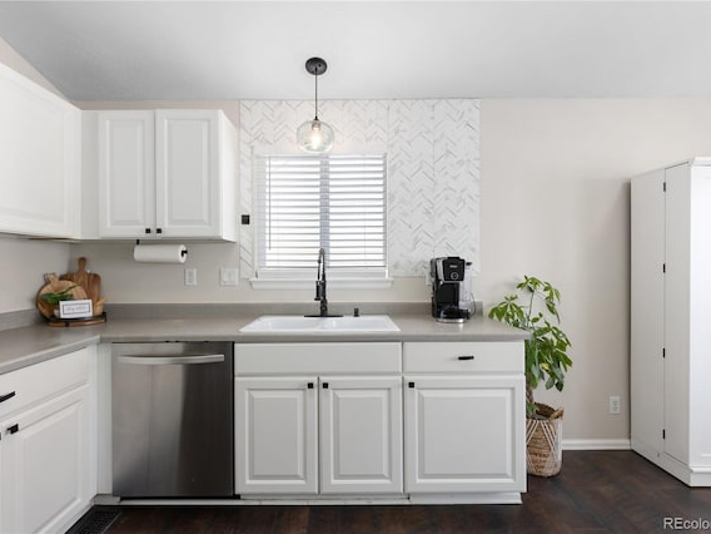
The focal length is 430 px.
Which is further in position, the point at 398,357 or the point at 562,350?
the point at 562,350

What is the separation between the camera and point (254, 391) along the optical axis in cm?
210

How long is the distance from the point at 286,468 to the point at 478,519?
3.13ft

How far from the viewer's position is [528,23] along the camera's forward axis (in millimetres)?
2311

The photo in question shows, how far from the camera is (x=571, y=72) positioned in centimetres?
265

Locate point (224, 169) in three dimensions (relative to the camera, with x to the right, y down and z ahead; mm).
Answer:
(-780, -577, 2537)

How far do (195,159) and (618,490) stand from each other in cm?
295

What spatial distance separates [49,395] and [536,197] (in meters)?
2.88

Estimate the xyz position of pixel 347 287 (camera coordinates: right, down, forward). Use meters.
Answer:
(-0.06, 0.14, 2.83)

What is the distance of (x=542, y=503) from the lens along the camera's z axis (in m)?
2.22

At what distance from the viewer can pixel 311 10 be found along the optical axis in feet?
7.19

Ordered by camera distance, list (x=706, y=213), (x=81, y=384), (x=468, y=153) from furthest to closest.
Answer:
(x=468, y=153), (x=706, y=213), (x=81, y=384)

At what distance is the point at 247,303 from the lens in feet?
9.13

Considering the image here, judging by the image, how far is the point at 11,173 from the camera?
6.30 feet

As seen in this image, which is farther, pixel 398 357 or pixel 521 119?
pixel 521 119

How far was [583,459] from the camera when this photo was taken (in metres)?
2.72

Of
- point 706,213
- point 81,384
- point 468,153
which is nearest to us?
point 81,384

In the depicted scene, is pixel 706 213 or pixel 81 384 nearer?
pixel 81 384

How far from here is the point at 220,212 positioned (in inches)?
96.9

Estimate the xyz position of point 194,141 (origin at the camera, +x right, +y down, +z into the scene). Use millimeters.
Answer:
(-922, -720, 2433)

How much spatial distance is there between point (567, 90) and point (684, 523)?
2.46m

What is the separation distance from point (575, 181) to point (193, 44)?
250 cm

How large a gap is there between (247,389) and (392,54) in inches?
78.7
